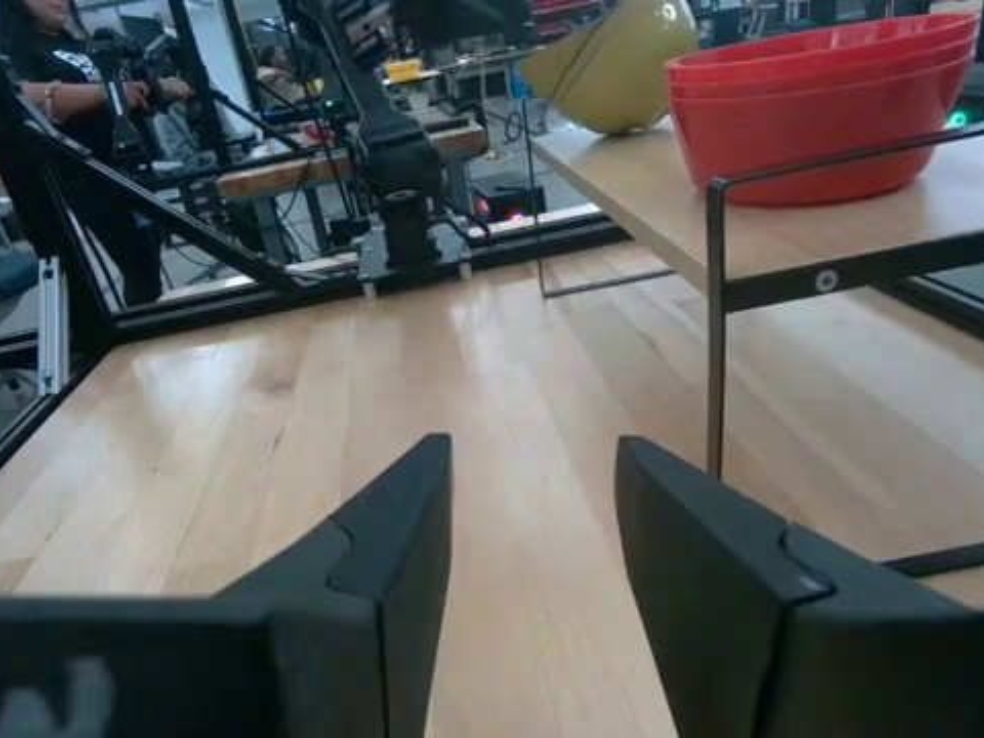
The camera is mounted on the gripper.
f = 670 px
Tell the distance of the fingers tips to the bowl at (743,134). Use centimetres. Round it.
21cm
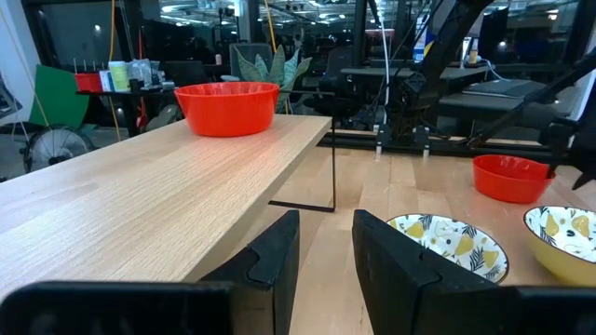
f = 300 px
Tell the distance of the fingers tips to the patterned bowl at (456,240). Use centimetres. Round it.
29cm
